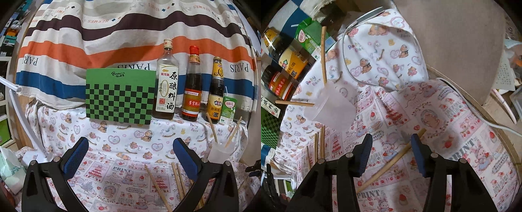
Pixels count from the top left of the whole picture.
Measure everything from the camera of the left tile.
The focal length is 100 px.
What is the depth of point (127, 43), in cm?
27.4
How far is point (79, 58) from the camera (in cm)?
27.6
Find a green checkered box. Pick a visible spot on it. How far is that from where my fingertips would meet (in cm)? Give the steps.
Where the fingertips would meet: pixel (129, 135), depth ≈ 13.1 cm
Green checkered box: pixel (120, 96), depth ≈ 23.7 cm
Ahead = object depth - fingertip depth = 23.7 - 13.1 = 10.6 cm
Right of the fingertips ≈ -2.3 cm
Down from the fingertips ≈ -6.4 cm
Distance = √(ahead² + right² + down²) = √(10.6² + (-2.3)² + (-6.4)²) = 12.6 cm
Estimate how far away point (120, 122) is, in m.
0.275
